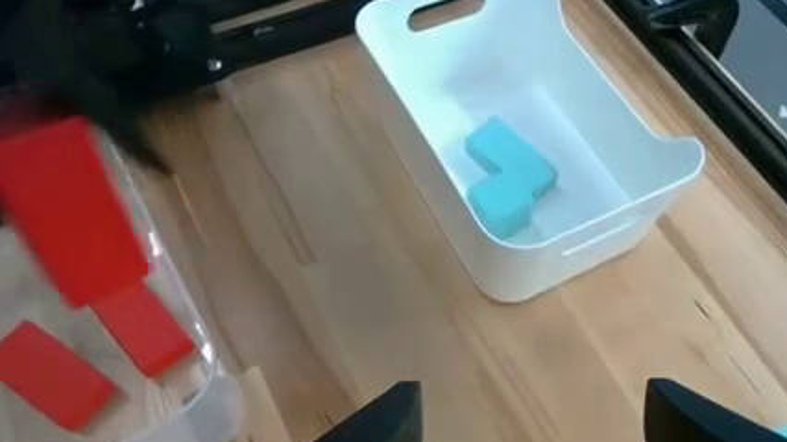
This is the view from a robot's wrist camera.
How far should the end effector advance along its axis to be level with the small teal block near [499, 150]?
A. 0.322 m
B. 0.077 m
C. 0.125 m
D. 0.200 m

A

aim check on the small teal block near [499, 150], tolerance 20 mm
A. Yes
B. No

A

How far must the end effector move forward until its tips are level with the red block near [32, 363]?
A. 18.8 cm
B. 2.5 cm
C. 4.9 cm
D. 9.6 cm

A

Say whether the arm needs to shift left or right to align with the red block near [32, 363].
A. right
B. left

B

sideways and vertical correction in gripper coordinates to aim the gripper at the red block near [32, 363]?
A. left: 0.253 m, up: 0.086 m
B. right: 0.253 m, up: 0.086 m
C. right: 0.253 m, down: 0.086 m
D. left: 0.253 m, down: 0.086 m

D

